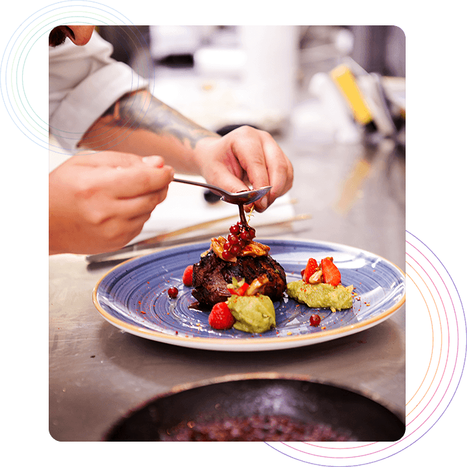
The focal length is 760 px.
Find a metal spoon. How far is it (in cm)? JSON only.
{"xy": [230, 195], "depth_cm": 73.8}
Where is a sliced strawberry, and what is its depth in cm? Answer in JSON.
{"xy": [330, 271], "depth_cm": 75.1}
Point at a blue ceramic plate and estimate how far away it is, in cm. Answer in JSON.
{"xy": [293, 327], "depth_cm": 69.2}
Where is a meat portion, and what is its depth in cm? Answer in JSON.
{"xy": [239, 269], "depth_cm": 74.3}
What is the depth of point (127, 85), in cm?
76.9
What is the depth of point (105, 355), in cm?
66.6
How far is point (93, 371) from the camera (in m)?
0.649
